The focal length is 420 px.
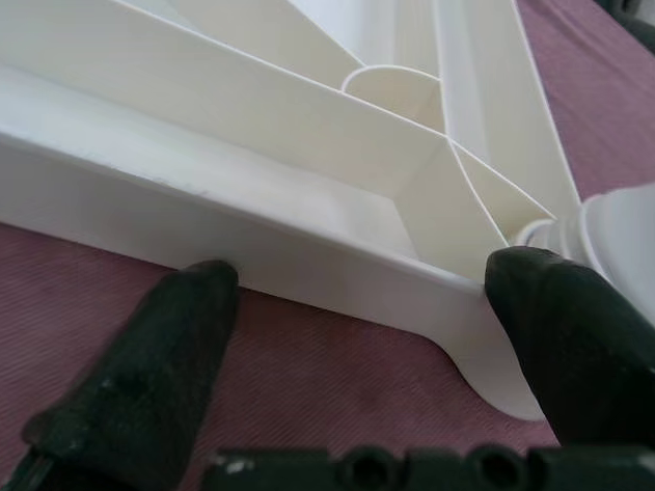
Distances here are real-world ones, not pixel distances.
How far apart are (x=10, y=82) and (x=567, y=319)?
0.504 feet

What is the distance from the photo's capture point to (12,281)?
9.3 centimetres

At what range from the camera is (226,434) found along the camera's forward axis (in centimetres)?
9.2

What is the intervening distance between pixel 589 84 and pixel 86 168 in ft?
1.270

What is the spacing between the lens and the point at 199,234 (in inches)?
3.70

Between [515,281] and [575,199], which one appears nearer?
[515,281]

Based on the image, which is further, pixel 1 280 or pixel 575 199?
pixel 575 199

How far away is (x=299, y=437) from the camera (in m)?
0.100

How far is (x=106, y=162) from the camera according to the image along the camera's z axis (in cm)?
7.9

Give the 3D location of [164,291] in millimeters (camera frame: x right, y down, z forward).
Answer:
(-29, 8, 75)

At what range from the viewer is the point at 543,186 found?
152mm

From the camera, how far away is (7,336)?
3.45 inches

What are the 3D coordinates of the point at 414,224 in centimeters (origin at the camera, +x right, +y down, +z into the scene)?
(3.0, -0.7, 14.5)

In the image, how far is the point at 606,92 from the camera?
344mm

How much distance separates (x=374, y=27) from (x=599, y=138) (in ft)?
0.586

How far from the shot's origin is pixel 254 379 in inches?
4.07

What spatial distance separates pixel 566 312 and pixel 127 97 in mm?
129

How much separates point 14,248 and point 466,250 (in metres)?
0.119

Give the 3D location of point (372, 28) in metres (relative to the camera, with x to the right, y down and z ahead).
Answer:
(0.024, -0.117, 0.224)

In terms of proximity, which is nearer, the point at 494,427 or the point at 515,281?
the point at 515,281

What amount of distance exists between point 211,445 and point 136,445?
0.036 metres
